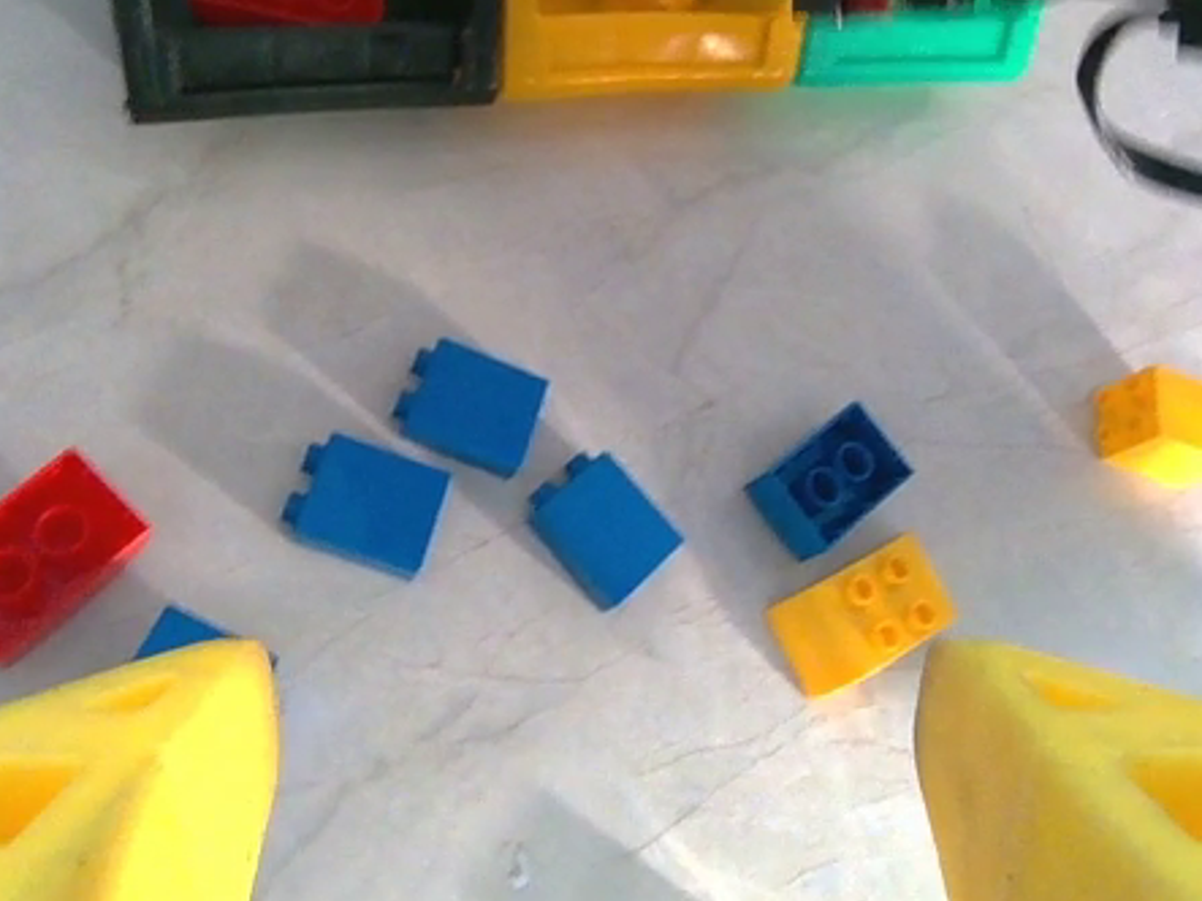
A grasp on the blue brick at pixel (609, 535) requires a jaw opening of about 3.9 cm.
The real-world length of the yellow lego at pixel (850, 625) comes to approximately 5.8 cm.
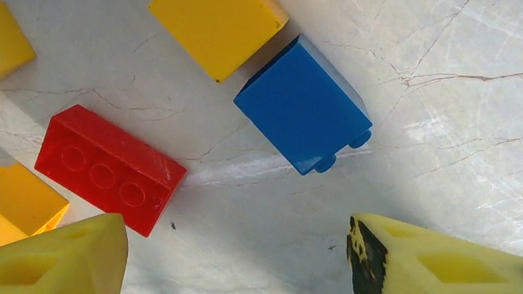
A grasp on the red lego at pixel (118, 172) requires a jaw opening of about 3.6 cm.
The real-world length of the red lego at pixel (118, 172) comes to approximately 6.3 cm.
